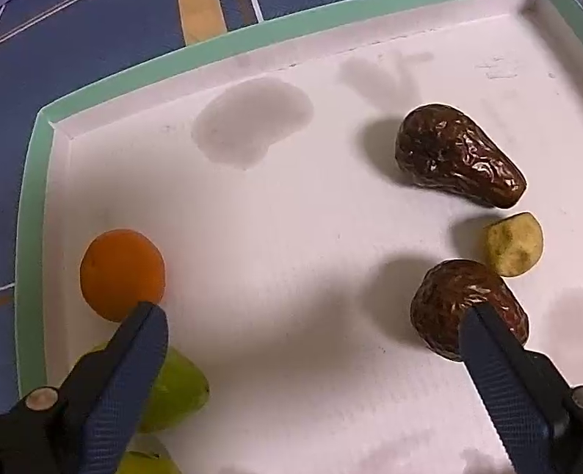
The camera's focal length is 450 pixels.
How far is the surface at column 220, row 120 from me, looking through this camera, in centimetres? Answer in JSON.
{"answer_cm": 21.8}
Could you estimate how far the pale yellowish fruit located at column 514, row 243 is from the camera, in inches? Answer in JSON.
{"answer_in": 5.8}
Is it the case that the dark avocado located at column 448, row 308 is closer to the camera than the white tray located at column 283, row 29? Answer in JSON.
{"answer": true}
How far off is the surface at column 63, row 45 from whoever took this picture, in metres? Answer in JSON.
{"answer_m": 0.271}
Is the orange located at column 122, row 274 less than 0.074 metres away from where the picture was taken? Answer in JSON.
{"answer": false}
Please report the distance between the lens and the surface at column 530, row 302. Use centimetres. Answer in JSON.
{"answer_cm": 15.9}
